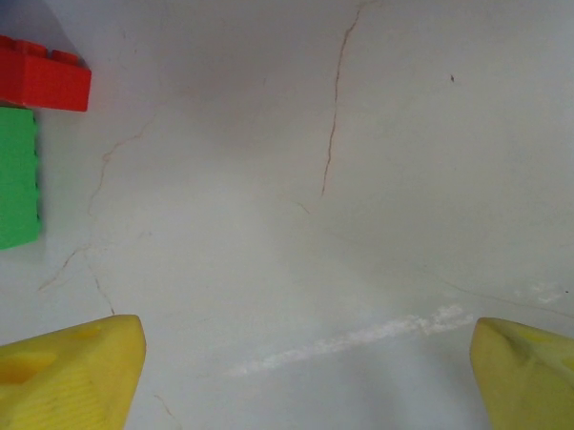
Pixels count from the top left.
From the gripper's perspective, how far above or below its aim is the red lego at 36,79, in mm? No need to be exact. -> About 49 mm up.
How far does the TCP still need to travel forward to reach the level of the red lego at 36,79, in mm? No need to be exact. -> Still 83 mm.
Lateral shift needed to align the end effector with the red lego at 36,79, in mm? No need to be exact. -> 108 mm left, approximately.
